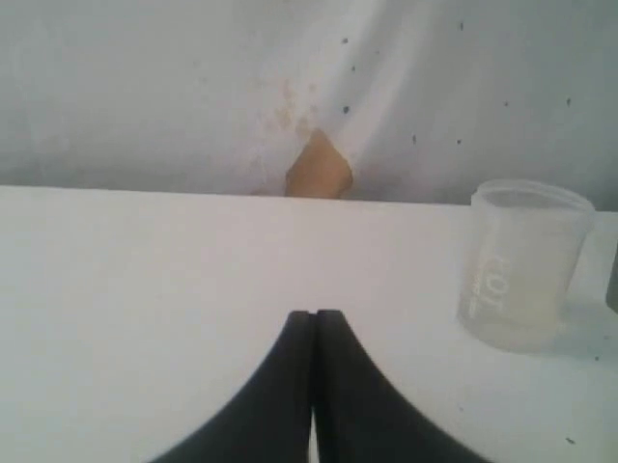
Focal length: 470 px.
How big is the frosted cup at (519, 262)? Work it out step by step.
Physical size ≈ 16.3 cm
Opposite edges: (498, 346), (539, 183)
Size in the image = √((539 − 498)² + (346 − 183)²) = 168 px
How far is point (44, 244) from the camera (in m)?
0.585
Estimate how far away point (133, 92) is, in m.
0.745
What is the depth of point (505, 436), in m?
0.356
